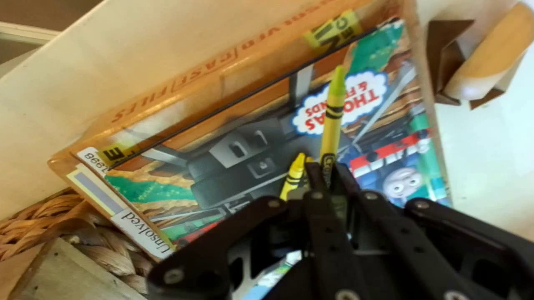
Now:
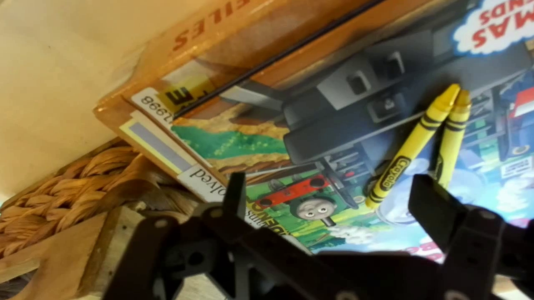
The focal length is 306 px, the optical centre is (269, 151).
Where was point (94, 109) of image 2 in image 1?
[48, 161]
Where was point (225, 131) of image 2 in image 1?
[145, 181]
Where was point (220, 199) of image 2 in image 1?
[147, 240]
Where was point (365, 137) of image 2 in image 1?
[251, 189]
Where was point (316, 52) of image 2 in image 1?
[204, 128]
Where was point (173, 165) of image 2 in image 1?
[107, 208]
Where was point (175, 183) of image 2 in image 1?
[110, 224]
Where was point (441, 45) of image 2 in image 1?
[286, 127]
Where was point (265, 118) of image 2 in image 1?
[175, 172]
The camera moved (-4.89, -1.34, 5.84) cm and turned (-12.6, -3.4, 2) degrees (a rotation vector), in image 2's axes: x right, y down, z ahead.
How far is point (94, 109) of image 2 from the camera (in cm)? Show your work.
Same point in image 1: (48, 161)
Lens distortion: small
Without the rotation = (48, 161) rotated by (12.6, 3.4, -2) degrees = (71, 101)
Disparity in x = 71 − 94 = -23 px
Pixels from centre = 71 − 269 = -198 px
Depth = (focal length × move right − pixels from centre × move ahead) ÷ disparity = (306 × (-4.89) − (-198) × 5.84) ÷ (-23) = (-1496.34 − (-1156.32)) ÷ (-23) = -340.02 ÷ (-23) = 14.8 cm
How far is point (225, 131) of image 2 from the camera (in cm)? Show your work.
Same point in image 1: (145, 181)
Lens distortion: small
Without the rotation = (145, 181) rotated by (12.6, 3.4, -2) degrees = (166, 117)
Disparity in x = 166 − 225 = -59 px
Pixels from centre = 166 − 269 = -103 px
Depth = (focal length × move right − pixels from centre × move ahead) ÷ disparity = (306 × (-4.89) − (-103) × 5.84) ÷ (-59) = (-1496.34 − (-601.52)) ÷ (-59) = -894.82 ÷ (-59) = 15.2 cm
